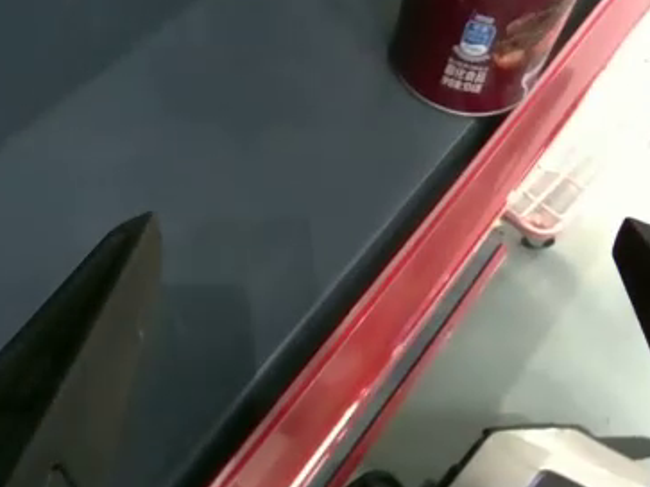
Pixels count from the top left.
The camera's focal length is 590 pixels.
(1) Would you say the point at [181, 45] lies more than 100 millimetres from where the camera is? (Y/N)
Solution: Y.
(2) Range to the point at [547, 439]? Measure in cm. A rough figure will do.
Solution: About 87 centimetres.
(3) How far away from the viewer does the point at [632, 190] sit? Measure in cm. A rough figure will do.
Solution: About 138 centimetres.
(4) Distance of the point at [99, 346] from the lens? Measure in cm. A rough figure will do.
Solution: About 9 centimetres.
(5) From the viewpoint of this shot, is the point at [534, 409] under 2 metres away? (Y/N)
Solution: Y.
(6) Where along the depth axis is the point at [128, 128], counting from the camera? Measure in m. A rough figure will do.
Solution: About 0.25 metres.
